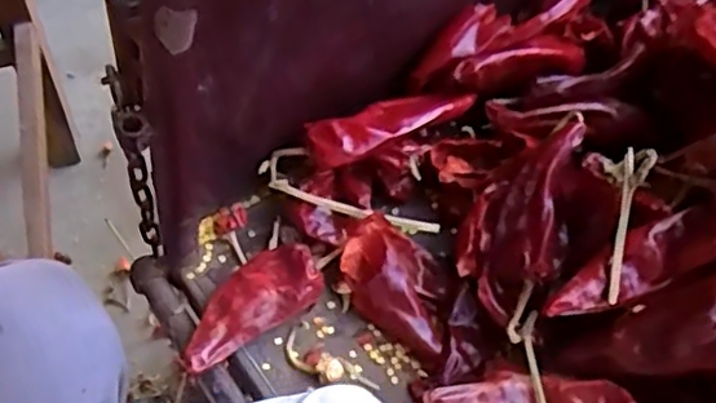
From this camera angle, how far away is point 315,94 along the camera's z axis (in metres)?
0.403

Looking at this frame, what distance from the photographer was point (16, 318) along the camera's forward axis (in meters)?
0.332

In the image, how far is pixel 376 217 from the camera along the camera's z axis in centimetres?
37.7

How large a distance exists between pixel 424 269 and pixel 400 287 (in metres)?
0.028

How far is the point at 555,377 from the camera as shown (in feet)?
1.122

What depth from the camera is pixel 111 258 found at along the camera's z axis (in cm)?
83.4

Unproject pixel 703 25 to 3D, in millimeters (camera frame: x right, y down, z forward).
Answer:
(149, -74, 374)

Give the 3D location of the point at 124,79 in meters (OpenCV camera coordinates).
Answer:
(-0.090, -0.045, 0.285)

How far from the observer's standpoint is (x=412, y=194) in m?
0.421

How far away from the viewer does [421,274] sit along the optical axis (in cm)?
38.9

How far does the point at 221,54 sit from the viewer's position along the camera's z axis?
0.305 metres

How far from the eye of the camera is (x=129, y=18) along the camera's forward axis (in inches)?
10.27

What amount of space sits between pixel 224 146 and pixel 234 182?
0.088 feet

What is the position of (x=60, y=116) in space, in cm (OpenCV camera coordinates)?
(-33.2, -9.3, 81.8)

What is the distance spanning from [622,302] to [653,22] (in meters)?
0.133
